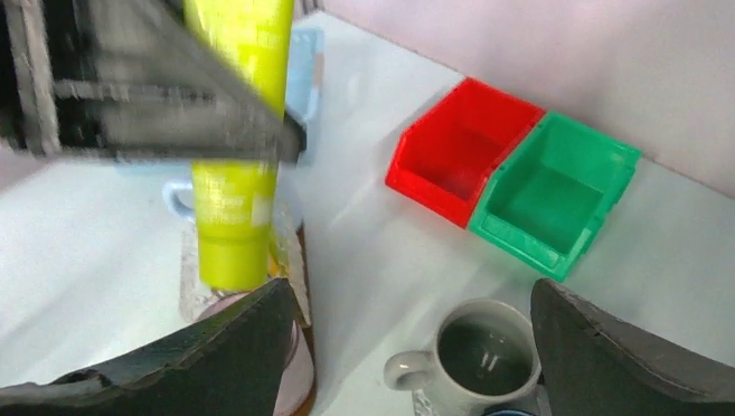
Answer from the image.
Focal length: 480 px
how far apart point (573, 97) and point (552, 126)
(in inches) 5.0 in
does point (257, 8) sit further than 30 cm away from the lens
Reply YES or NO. NO
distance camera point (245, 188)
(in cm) 19.3 cm
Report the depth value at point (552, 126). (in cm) 57.5 cm
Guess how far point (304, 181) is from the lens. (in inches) 25.1 in
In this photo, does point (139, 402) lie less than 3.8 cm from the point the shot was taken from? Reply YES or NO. NO
